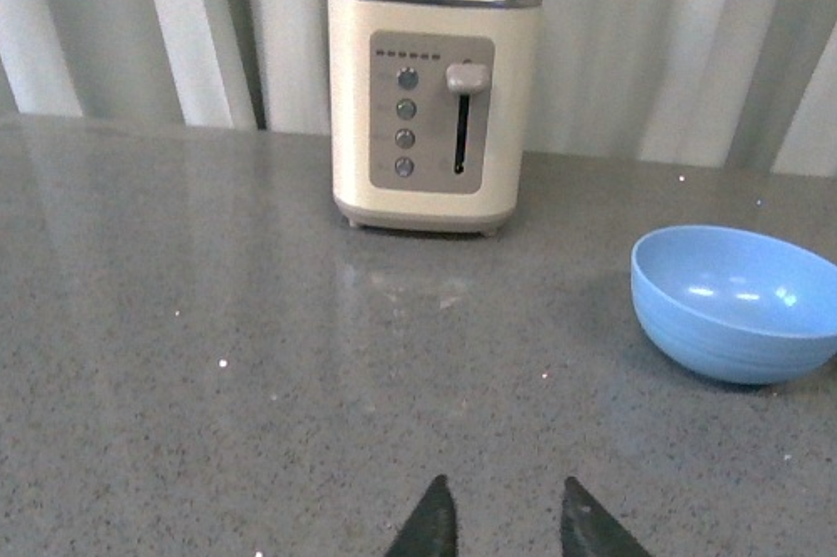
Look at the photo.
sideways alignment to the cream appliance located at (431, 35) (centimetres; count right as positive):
-1
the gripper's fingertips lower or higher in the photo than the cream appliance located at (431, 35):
lower
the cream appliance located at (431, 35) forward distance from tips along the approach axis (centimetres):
42
